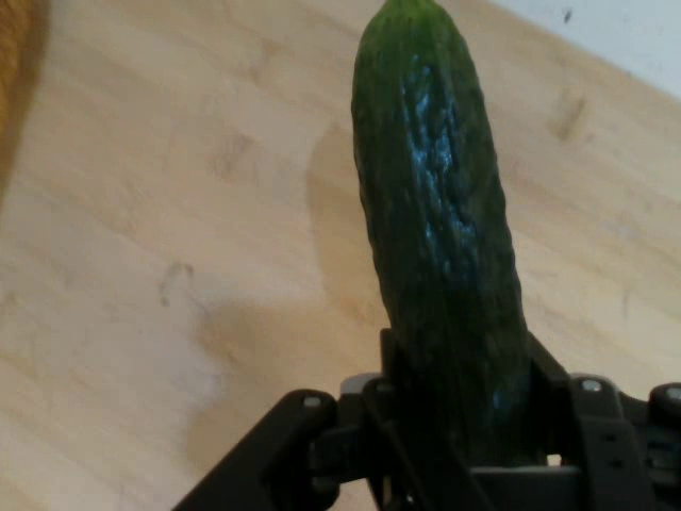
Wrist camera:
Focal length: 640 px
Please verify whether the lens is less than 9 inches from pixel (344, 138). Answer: No
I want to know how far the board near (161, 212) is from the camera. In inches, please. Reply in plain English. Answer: Relative to the camera, the board near (161, 212) sits at a depth of 12.7 inches.
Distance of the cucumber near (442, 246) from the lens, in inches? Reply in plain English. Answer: The cucumber near (442, 246) has a depth from the camera of 5.4 inches.
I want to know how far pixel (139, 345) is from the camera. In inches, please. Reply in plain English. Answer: The range from the camera to pixel (139, 345) is 12.2 inches.
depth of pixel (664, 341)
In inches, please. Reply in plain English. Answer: In this image, the depth of pixel (664, 341) is roughly 11.2 inches.
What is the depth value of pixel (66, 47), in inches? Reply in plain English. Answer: From the look of it, pixel (66, 47) is 12.9 inches from the camera.
